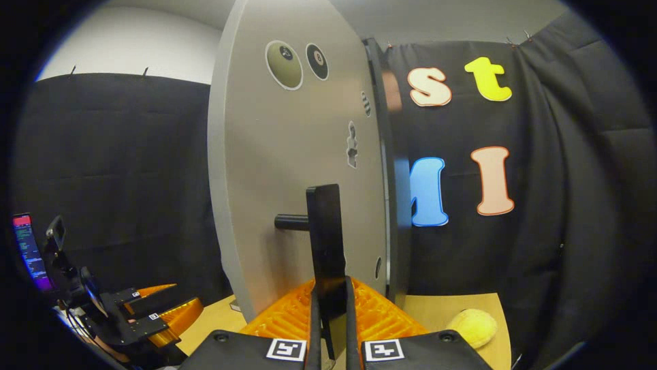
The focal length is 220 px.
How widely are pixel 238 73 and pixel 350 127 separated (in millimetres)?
166

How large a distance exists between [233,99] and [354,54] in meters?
0.29

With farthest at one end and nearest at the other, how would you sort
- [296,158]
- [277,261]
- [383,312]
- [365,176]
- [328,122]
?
[365,176] → [328,122] → [296,158] → [277,261] → [383,312]

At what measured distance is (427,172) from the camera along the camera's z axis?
74.6 centimetres

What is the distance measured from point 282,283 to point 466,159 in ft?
2.70

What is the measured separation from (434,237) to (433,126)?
0.49 meters

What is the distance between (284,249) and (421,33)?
1.26 m

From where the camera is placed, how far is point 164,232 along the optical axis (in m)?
0.68

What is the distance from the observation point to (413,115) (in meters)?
0.79

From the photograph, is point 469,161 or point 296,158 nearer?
point 296,158

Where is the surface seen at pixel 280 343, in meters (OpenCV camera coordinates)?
(-0.018, 0.064, 0.057)

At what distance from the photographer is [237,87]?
94 mm

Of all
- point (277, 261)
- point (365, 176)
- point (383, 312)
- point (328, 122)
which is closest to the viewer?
point (383, 312)

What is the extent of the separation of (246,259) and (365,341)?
2.63 inches

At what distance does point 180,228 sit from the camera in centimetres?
73.0

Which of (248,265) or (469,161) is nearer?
(248,265)

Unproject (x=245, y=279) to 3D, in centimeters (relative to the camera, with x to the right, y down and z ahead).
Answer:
(-4.0, 5.1, 8.9)

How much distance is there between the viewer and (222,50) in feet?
0.29

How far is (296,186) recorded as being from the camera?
138mm

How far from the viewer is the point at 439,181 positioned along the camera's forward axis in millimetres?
735

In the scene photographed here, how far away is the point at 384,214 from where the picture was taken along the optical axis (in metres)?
0.37

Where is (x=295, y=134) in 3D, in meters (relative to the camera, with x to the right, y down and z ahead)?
(-0.022, -0.038, 0.141)

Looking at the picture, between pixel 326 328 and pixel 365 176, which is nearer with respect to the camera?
pixel 326 328
